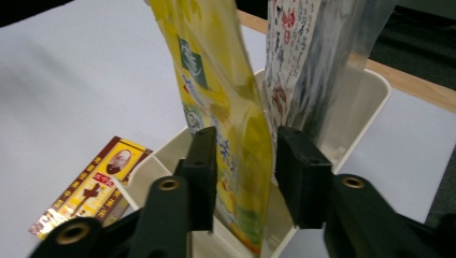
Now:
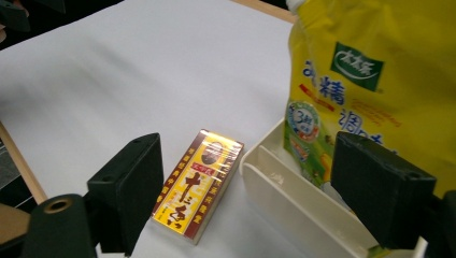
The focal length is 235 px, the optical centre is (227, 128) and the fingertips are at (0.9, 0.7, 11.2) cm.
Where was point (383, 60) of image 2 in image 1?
[199, 54]
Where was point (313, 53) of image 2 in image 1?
[171, 47]
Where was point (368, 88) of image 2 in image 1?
[203, 86]
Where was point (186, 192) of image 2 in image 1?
[81, 205]
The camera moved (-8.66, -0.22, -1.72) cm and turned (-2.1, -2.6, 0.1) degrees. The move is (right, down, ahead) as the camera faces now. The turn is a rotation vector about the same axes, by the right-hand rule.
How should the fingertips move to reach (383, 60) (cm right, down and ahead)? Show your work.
In image 1: (199, 54)
Lens distortion: small
Without the rotation = (199, 54) rotated by (2.1, 2.6, -0.1) degrees = (209, 45)
Parallax in x = 209 - 383 = -174 px
Pixels from centre = 209 - 227 = -18 px
Depth = (focal length · move right - pixels from centre · move ahead) / parallax = (235 · (-8.66) - (-18) · (-1.72)) / (-174) = (-2035.1 - 30.96) / (-174) = -2066.06 / (-174) = 11.9 cm
Right of the camera = (x - centre x) · depth / focal length = (383 - 227) · 11.9 / 235 = 7.9 cm
Down from the camera = (y - centre y) · depth / focal length = (60 - 128) · 11.9 / 235 = -3.4 cm
From the fingertips = (right, down, depth) - fingertips = (7.9, -3.4, 11.9) - (0.9, 0.7, 11.2) = (7.0, -4.1, 0.7) cm
Would the fingertips close on that exact spot? no
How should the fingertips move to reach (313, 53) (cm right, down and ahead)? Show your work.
In image 1: (171, 47)
Lens distortion: small
Without the rotation = (171, 47) rotated by (2.1, 2.6, -0.1) degrees = (181, 38)
Parallax in x = 181 - 313 = -132 px
Pixels from centre = 181 - 227 = -46 px
Depth = (focal length · move right - pixels from centre · move ahead) / parallax = (235 · (-8.66) - (-46) · (-1.72)) / (-132) = (-2035.1 - 79.12) / (-132) = -2114.22 / (-132) = 16.0 cm
Right of the camera = (x - centre x) · depth / focal length = (313 - 227) · 16.0 / 235 = 5.9 cm
Down from the camera = (y - centre y) · depth / focal length = (53 - 128) · 16.0 / 235 = -5.1 cm
From the fingertips = (right, down, depth) - fingertips = (5.9, -5.1, 16.0) - (0.9, 0.7, 11.2) = (5.0, -5.8, 4.8) cm
Would the fingertips close on that exact spot? no
